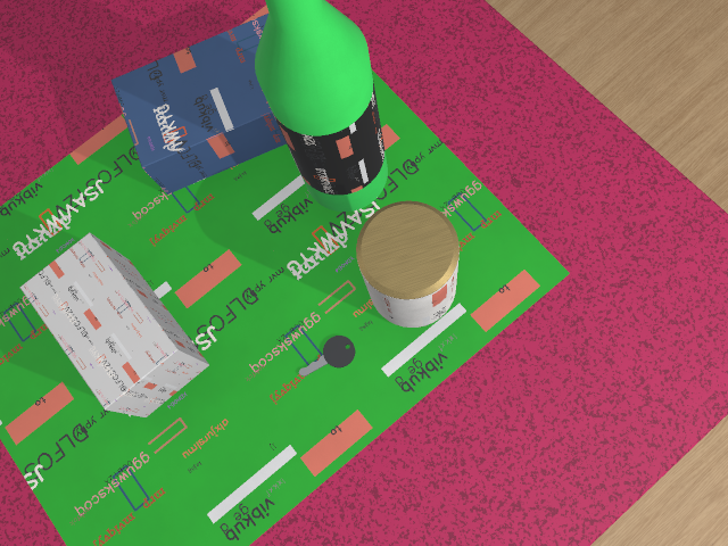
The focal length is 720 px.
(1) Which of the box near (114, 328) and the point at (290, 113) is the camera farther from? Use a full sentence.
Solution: Given the box near (114, 328) and the point at (290, 113), the farther one from the lens is the box near (114, 328).
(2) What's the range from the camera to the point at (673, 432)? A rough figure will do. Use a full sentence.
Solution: Along the camera's viewing axis, the point at (673, 432) is 22 in out.
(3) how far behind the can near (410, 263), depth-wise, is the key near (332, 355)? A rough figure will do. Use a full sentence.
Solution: The range offset of the key near (332, 355) beyond the can near (410, 263) is 4 in.
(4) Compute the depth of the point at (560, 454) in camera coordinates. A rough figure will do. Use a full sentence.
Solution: From the lens, the point at (560, 454) is about 22 in away.
